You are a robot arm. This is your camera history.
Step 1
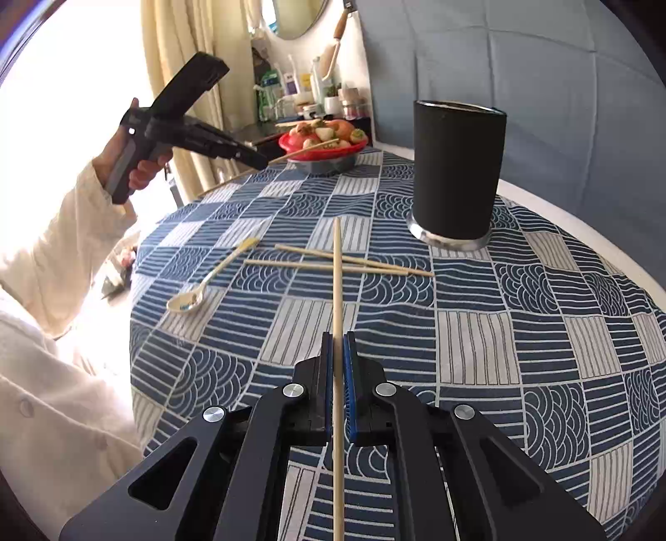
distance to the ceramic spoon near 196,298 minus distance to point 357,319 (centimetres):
4
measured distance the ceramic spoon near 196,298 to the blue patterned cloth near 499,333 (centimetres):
32
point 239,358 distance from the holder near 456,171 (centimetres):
27
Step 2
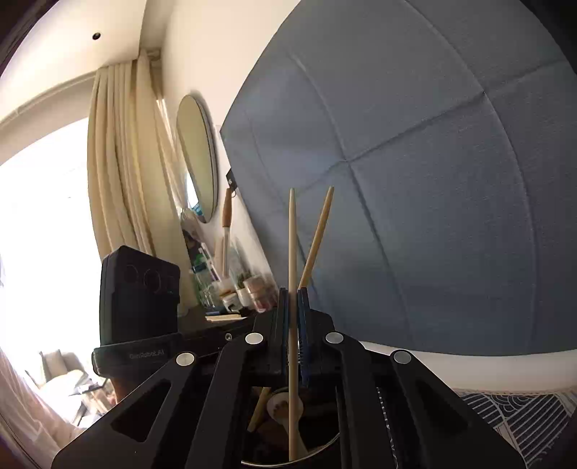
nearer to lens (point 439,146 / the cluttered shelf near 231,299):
point 439,146
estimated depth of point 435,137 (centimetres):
17
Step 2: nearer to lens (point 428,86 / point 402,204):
point 428,86
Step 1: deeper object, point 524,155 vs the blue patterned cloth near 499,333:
point 524,155
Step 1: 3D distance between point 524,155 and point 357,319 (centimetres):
43
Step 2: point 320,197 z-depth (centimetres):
35
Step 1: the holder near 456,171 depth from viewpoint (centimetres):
22
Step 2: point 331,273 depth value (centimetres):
40
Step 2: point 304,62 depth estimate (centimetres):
27
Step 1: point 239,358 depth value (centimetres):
21
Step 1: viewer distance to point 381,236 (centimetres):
31
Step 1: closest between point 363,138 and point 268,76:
point 363,138
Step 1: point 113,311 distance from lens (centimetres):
129
